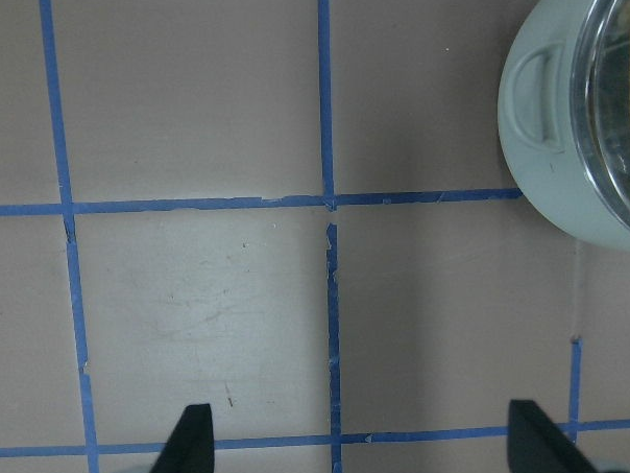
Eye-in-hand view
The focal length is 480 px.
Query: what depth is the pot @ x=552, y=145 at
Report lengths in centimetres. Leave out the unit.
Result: 32.6
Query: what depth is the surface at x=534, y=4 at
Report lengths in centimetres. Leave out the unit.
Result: 42.9
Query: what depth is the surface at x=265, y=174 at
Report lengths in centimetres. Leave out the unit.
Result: 44.5
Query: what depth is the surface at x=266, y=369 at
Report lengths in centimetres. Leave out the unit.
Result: 47.1
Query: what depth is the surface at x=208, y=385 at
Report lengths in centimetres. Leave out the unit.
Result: 47.2
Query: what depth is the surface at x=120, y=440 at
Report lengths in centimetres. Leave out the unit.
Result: 47.8
